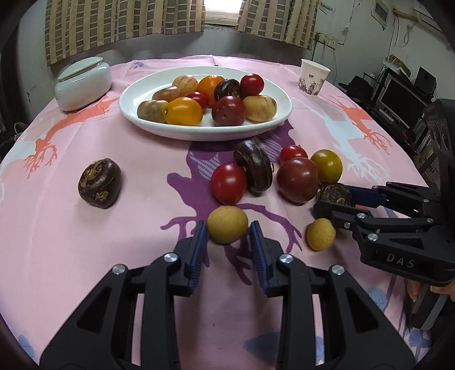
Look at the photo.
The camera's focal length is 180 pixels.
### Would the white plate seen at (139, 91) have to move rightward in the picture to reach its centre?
Yes.

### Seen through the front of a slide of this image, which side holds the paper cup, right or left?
Right.

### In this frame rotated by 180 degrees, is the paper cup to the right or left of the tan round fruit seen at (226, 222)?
Left.

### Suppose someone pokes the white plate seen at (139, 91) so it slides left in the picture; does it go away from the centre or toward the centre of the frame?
Away from the centre.

